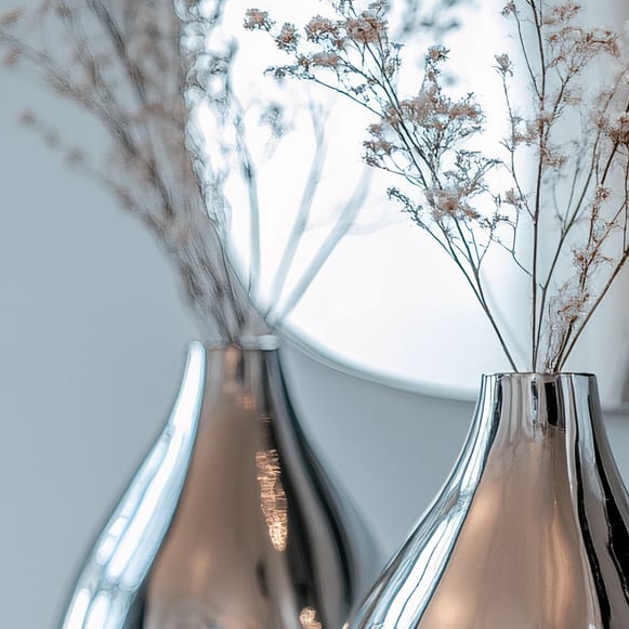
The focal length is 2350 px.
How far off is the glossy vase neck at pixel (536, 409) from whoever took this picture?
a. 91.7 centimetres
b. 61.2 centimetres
a.
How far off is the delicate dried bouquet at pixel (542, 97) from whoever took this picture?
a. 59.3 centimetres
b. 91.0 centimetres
b.
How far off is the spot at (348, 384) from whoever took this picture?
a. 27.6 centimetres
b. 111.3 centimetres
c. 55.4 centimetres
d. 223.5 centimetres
b.
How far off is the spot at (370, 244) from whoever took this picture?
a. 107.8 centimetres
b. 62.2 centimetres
a.
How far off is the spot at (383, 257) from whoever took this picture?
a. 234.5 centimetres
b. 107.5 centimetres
b.
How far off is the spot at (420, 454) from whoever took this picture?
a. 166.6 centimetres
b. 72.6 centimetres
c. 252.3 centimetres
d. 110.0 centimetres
d.
